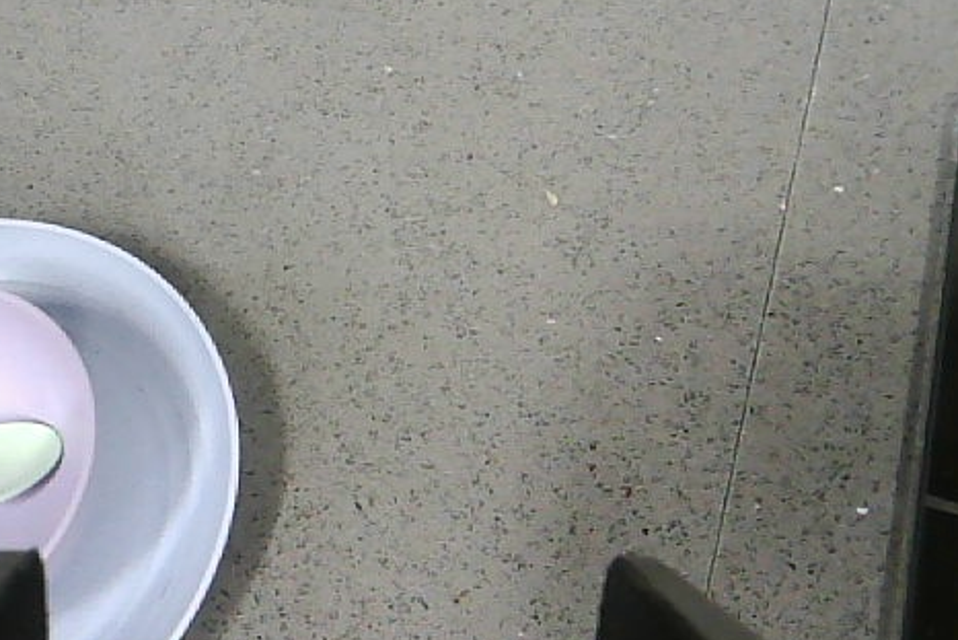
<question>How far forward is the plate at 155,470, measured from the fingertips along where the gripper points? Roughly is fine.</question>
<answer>9 inches from the fingertips.</answer>
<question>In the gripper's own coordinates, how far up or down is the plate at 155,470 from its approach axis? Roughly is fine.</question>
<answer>Move the gripper 4 inches down.</answer>
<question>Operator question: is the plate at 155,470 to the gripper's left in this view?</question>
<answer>yes</answer>
